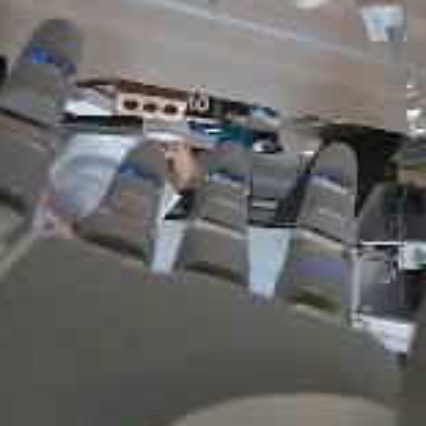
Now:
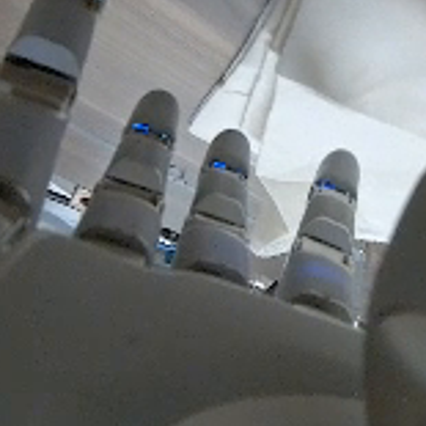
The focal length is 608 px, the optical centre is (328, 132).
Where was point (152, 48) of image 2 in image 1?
out of view
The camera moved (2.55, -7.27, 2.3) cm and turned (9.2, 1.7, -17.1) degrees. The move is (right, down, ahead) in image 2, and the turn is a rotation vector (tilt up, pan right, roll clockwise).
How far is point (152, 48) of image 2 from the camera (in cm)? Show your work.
In image 1: out of view, so can't triangulate
Estimated depth ≈ 26.4 cm
